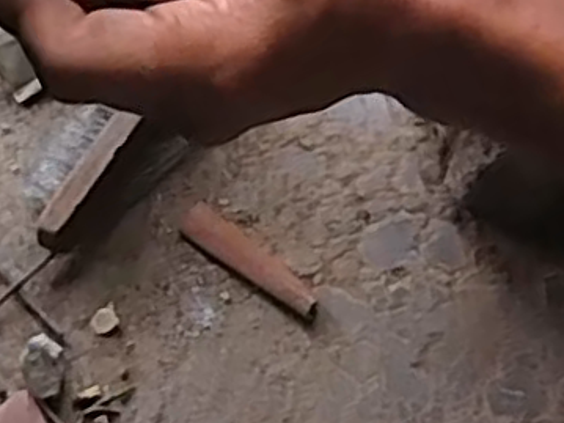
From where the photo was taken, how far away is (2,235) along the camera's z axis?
61.3 centimetres

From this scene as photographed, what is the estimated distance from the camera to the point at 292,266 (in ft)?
1.950

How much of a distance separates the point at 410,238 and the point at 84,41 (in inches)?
14.95

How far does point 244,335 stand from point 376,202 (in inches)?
4.81

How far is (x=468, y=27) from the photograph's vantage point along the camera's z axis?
0.288 m

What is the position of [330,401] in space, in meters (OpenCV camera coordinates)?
(0.028, 0.113, 0.559)

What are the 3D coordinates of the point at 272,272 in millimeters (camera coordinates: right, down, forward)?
(-7, 39, 594)

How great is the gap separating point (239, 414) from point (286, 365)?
4.1cm

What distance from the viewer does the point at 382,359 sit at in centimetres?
56.8

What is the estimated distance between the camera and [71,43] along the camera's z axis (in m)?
0.249

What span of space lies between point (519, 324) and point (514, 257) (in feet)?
0.140

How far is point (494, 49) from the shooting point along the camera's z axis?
0.288 meters

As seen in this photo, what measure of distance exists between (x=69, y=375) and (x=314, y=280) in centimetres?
16.2

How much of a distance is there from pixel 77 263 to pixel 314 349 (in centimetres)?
16.2

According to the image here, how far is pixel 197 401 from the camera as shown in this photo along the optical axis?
56.1 cm

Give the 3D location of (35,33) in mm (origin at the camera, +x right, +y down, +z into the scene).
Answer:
(-66, -47, 252)

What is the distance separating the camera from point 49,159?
0.608m

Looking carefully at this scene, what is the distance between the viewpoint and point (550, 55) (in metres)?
0.287

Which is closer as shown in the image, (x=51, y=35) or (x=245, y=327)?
(x=51, y=35)
